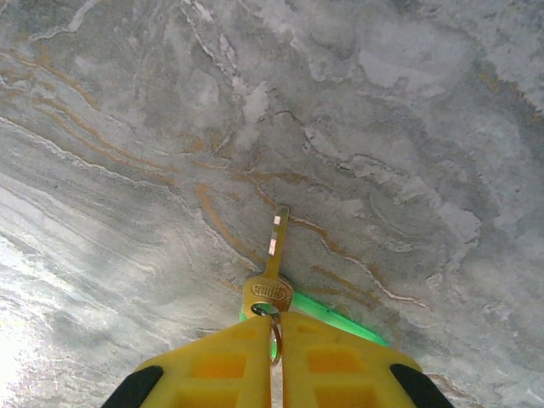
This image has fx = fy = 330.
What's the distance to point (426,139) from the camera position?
8.0 cm
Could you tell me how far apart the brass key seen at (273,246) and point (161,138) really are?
4.2 cm
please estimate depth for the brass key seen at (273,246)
9.4 cm
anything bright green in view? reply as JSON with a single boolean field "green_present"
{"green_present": true}
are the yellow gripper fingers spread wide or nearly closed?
The yellow fingers are nearly closed, with only a thin gap between them.
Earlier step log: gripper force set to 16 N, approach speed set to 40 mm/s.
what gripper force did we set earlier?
16 N
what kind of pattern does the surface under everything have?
It has a marble-like pattern of grey swirls with white and brownish veins.
